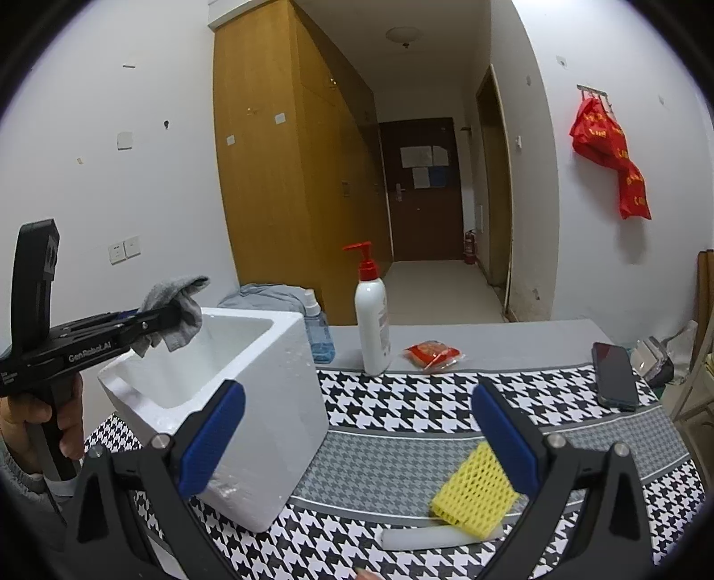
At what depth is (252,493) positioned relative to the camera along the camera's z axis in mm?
176

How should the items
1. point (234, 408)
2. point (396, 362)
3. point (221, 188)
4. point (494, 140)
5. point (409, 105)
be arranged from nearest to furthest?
point (234, 408)
point (396, 362)
point (221, 188)
point (494, 140)
point (409, 105)

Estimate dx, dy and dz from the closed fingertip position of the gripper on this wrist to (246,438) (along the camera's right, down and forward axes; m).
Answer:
(-0.086, 0.067, 0.050)

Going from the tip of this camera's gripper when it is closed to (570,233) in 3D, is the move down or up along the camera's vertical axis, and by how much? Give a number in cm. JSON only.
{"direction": "up", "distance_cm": 36.6}

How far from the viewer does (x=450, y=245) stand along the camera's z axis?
3682 mm

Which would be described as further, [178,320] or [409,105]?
[409,105]

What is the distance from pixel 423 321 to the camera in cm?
218.4

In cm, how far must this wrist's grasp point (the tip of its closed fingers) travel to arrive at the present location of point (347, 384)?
29.0

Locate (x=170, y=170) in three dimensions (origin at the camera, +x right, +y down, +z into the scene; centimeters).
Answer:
(-98.2, -70.2, 106.1)

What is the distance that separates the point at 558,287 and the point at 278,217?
5.046 ft

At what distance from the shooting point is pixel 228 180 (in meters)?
1.432

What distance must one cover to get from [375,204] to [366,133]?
0.853 m

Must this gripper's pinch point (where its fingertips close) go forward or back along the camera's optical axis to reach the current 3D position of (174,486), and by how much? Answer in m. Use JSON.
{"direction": "back", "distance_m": 0.082}

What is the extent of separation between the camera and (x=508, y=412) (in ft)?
0.268

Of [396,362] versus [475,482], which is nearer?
[475,482]

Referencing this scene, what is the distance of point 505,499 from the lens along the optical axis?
17.3 centimetres

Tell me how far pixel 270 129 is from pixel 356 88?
1.737m

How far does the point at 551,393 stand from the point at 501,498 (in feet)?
0.644

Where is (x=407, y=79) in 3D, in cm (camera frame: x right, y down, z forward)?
(65.1, -294.4, 265.2)

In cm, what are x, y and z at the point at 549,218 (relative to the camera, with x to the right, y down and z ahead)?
(96.8, -42.9, 108.7)

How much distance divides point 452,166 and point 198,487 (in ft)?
12.928

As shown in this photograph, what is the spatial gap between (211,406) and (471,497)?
0.751 feet

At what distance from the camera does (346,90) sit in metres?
1.977

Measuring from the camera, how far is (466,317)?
7.022 ft

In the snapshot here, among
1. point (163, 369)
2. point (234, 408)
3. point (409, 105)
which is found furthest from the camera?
point (409, 105)

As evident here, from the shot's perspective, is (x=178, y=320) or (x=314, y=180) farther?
(x=314, y=180)

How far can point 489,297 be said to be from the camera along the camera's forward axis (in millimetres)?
2423
